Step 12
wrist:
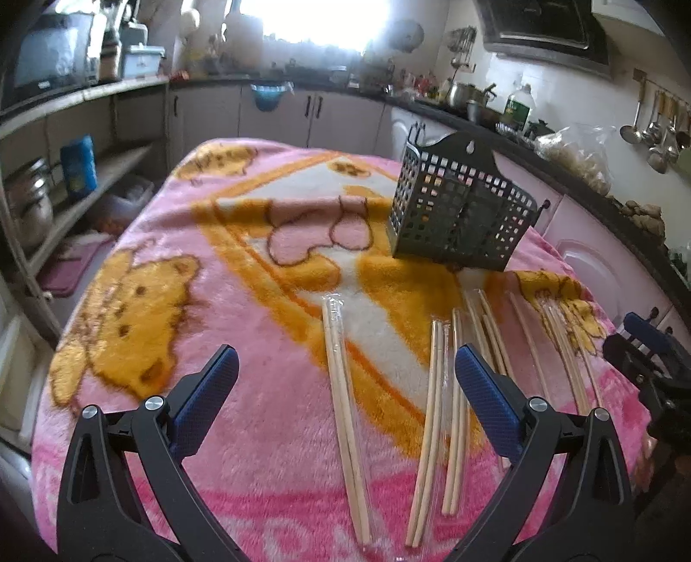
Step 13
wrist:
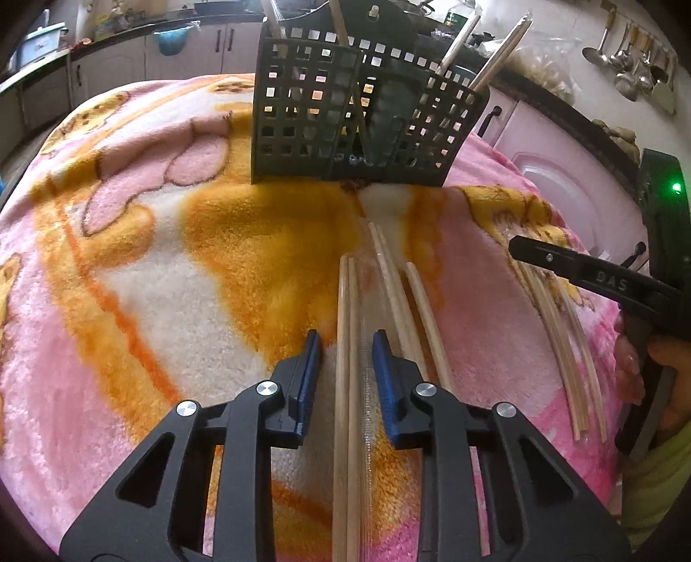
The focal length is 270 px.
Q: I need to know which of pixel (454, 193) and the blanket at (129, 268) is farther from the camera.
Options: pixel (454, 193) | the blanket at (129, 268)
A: pixel (454, 193)
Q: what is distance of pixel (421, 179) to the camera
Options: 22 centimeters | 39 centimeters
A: 22 centimeters
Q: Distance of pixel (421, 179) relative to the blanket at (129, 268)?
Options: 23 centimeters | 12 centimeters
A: 23 centimeters
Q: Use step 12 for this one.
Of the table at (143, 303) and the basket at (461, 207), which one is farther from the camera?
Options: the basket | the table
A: the basket
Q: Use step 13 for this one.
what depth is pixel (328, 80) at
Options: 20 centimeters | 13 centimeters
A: 13 centimeters
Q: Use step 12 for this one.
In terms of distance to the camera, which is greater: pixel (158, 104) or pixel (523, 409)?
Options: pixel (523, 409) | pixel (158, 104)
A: pixel (158, 104)
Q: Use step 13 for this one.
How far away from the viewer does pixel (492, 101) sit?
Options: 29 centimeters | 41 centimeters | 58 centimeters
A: 41 centimeters
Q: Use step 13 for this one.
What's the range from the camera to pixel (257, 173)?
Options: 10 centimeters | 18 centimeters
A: 18 centimeters
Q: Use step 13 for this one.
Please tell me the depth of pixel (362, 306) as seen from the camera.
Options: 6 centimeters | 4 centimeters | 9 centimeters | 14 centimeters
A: 14 centimeters
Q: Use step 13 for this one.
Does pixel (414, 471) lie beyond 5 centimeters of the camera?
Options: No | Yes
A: Yes
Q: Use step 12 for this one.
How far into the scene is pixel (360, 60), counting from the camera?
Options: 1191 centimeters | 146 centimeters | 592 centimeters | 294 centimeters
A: 146 centimeters
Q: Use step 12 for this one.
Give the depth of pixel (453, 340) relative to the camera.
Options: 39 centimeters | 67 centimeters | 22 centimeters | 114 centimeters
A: 22 centimeters
